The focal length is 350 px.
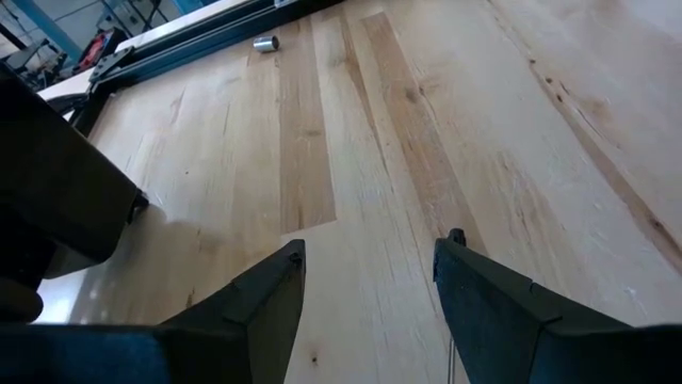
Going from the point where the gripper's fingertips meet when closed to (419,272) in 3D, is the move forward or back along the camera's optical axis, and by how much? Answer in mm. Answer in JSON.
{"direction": "forward", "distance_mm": 95}

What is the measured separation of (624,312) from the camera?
0.531 ft

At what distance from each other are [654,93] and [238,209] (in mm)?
307

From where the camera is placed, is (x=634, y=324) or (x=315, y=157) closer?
(x=634, y=324)

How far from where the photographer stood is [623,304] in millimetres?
164

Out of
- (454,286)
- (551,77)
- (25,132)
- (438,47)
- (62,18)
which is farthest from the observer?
(62,18)

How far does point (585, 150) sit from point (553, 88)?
63 millimetres

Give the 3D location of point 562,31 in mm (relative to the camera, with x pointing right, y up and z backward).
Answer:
(183, 137, -286)

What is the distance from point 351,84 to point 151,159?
8.88 inches

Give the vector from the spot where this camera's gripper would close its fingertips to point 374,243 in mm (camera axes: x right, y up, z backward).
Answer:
(10, -13, -115)

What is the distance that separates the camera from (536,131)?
236 millimetres

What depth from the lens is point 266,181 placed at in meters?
0.291

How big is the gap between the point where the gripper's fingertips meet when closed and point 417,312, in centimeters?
9.9

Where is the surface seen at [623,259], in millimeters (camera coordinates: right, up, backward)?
(144, -33, -174)

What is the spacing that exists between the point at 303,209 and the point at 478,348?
0.635 feet

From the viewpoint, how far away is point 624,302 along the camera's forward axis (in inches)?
6.46

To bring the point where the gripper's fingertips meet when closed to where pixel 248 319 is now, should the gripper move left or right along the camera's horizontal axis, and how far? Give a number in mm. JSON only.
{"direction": "left", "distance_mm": 26}

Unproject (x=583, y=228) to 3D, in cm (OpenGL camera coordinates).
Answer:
(13.3, -1.9, -19.0)

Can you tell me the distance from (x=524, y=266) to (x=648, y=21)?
229mm

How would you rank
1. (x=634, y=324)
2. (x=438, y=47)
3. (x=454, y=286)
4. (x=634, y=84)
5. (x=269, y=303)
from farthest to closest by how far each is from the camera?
(x=438, y=47) > (x=634, y=84) > (x=634, y=324) > (x=454, y=286) > (x=269, y=303)

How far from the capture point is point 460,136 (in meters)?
0.255

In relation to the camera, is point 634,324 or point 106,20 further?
point 106,20

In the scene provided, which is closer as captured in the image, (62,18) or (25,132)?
(25,132)

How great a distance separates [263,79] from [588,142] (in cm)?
31.6

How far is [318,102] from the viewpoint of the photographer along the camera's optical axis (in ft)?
1.093

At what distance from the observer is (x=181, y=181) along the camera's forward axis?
1.075ft

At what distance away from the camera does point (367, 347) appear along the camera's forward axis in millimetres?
189
